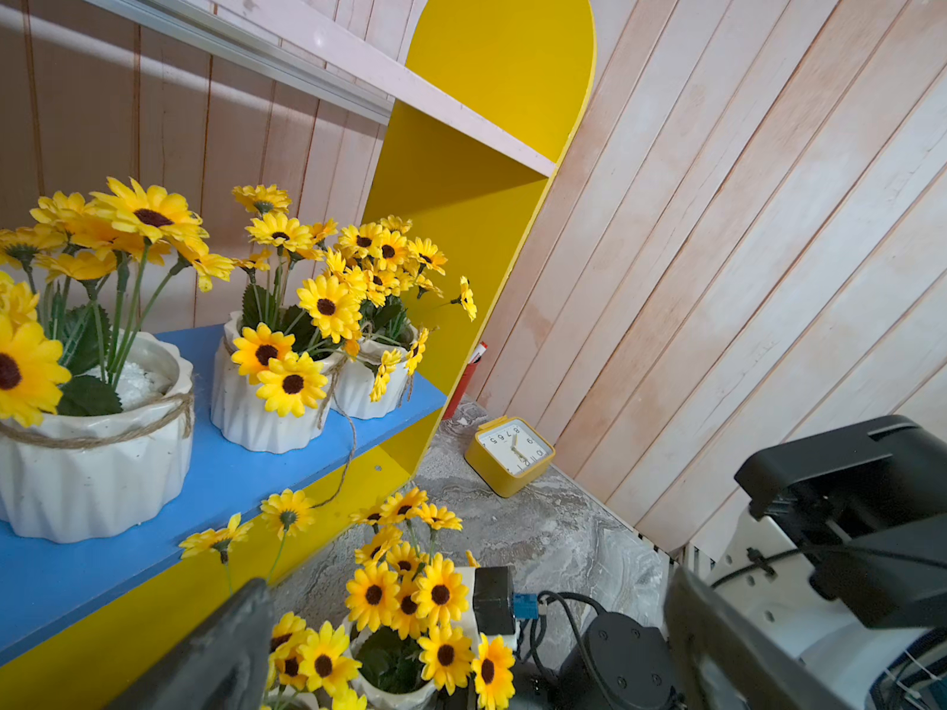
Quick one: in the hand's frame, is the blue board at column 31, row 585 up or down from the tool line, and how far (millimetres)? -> In the end effector's frame, the vertical correction needed to align with the blue board at column 31, row 585 is 90 mm down.
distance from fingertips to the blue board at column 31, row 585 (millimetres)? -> The gap between the jaw tips and the blue board at column 31, row 585 is about 242 mm.
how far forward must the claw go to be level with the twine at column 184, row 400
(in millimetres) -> Moving straight along its axis, the tool tip reaches the level of the twine at column 184, row 400 after 128 mm.
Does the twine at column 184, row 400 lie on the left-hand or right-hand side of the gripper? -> In this image, the twine at column 184, row 400 sits on the gripper's left.
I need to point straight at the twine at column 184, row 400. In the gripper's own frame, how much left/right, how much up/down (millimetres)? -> To center the twine at column 184, row 400 on the tool axis, the gripper moves 159 mm left and 30 mm down.
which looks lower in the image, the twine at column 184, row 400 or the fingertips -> The fingertips are lower in the image.
